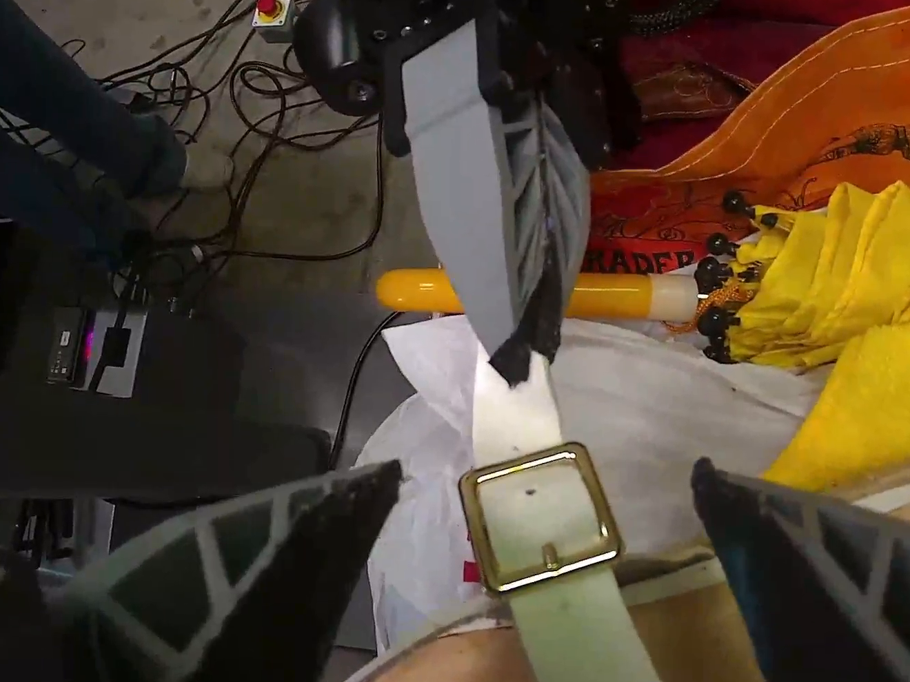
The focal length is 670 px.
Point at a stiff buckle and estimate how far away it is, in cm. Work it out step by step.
Position in the image: (540, 519)
Opposite edges: (469, 538), (605, 497)
Size in the image = √((605 − 469)² + (538 − 497)²) = 142 px
Physical size ≈ 2.8 cm
Distance from the camera = focal length × physical size ÷ size in the image = 670 × 2.8 ÷ 142 = 13.2 cm
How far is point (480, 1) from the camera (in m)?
0.157
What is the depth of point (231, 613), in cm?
7.3
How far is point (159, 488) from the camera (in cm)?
65.8
